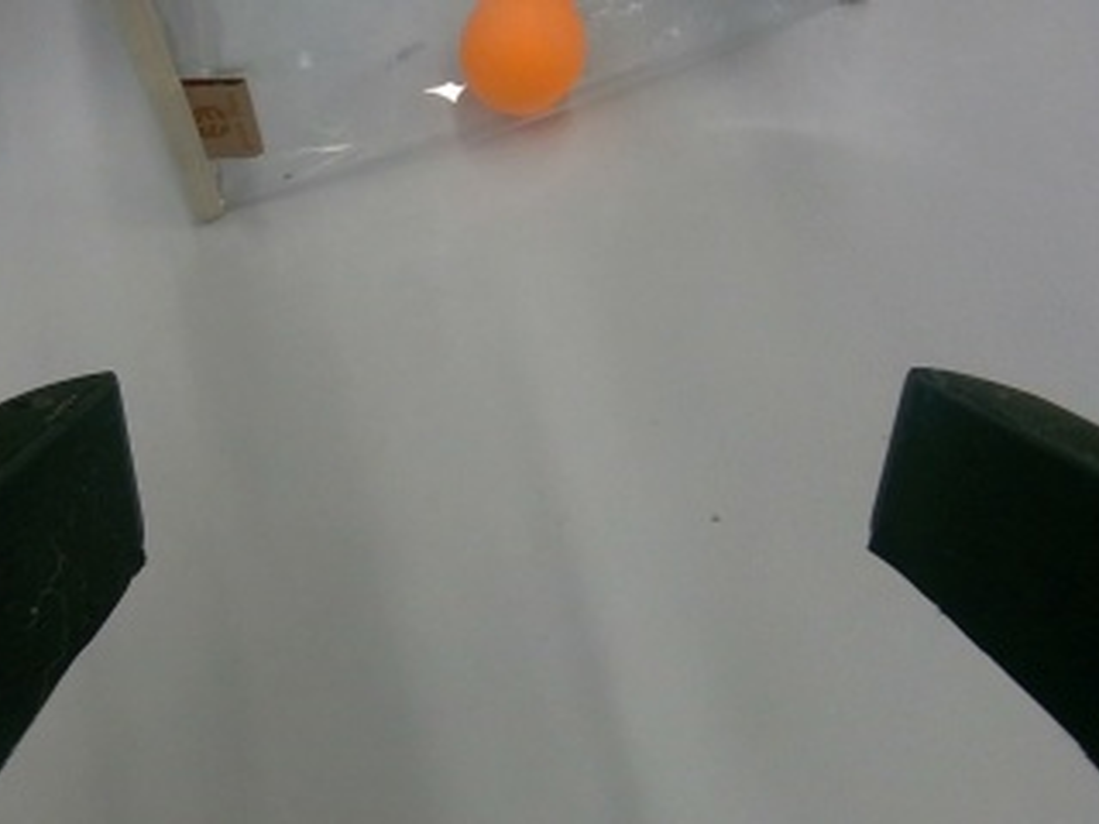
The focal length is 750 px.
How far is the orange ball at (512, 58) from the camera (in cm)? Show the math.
Physical size ≈ 3.8 cm
Opposite edges: (461, 58), (582, 58)
Size in the image = 582 − 461 = 121 px
Distance = focal length × physical size ÷ size in the image = 750 × 3.8 ÷ 121 = 23.6 cm
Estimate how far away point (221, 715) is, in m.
0.22
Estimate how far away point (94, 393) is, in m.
0.08
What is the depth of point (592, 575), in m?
0.23
